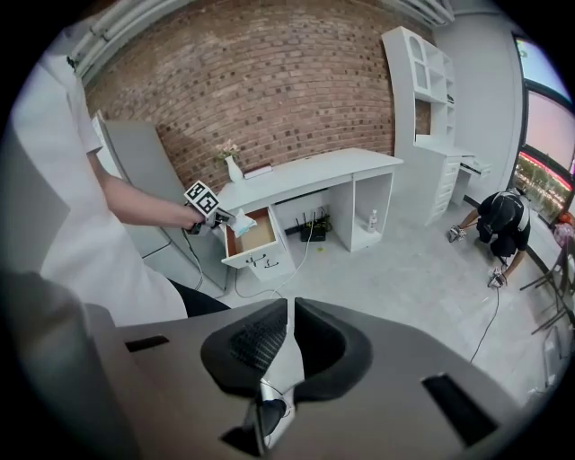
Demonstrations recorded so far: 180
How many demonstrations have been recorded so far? A total of 180 demonstrations have been recorded so far.
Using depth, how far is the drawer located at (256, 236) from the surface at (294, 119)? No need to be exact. Somewhere around 42 inches.
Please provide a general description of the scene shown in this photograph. The photograph shows a room with a brick wall, white furniture and a pale grey floor, seen through a wide-angle lens with gripper jaws in the foreground. A person on the left is reaching towards an open drawer with a device bearing black-and-white markers. Another person in dark clothing and a cap is bending low near the window on the right.
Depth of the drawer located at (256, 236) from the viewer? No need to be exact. Maybe 35 inches.
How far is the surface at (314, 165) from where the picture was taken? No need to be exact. Approximately 38 inches.
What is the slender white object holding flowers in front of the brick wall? It is a white vase.
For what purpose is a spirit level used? A spirit level is used to check whether a surface is perfectly horizontal or vertical.
